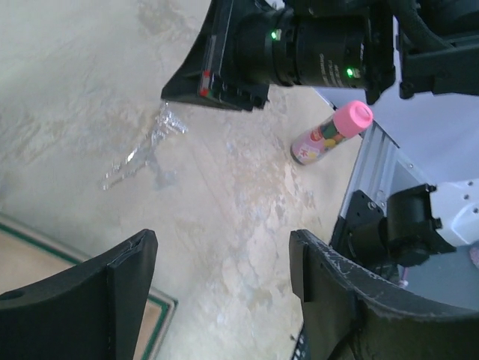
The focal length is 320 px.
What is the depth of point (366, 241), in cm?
45.9
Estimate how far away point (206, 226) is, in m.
0.385
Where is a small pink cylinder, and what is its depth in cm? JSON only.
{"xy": [349, 120], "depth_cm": 41.8}
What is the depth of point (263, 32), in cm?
23.8
